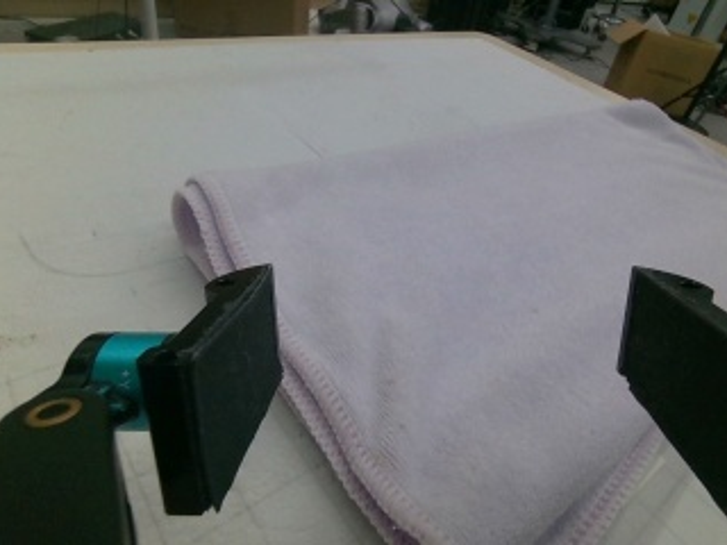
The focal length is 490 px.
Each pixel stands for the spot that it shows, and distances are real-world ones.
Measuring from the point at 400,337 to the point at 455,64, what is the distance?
0.356 m

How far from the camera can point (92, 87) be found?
306 mm

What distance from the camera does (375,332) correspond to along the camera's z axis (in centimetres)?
18.7

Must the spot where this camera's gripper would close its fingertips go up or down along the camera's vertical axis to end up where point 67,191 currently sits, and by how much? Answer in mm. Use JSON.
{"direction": "up", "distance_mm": 43}

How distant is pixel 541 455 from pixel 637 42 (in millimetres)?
2905

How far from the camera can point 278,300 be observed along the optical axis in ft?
0.628

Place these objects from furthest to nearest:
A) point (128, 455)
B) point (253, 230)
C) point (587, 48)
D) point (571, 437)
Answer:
point (587, 48) → point (253, 230) → point (571, 437) → point (128, 455)

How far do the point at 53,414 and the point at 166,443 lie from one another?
14 mm

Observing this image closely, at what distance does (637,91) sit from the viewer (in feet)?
8.179

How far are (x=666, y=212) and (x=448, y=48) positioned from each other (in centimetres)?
29.1

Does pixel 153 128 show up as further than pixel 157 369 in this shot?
Yes

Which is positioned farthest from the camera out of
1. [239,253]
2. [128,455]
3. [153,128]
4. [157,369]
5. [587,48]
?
[587,48]

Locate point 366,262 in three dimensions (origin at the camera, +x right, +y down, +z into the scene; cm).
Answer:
(0.2, -0.4, 21.8)

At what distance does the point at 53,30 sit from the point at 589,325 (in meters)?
2.354

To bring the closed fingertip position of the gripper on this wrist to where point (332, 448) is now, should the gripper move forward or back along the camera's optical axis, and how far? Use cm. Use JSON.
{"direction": "forward", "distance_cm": 3.2}

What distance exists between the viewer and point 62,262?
0.193m

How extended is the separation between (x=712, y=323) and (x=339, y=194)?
202 mm

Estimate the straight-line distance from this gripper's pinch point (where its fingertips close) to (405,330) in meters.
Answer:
0.079

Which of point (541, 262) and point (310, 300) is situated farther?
point (541, 262)

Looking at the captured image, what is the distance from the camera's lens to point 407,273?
216 mm

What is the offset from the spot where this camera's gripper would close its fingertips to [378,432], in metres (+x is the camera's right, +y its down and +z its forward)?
(-0.014, 0.043, 0.043)

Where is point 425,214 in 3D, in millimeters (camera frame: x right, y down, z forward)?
(33, -30, 254)

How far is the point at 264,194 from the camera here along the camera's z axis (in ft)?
0.774

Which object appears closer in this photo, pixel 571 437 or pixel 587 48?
pixel 571 437

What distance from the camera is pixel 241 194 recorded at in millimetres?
224

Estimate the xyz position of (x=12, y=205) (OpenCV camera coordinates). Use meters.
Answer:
(-0.144, -0.028, 0.214)

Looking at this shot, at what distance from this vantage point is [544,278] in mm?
228
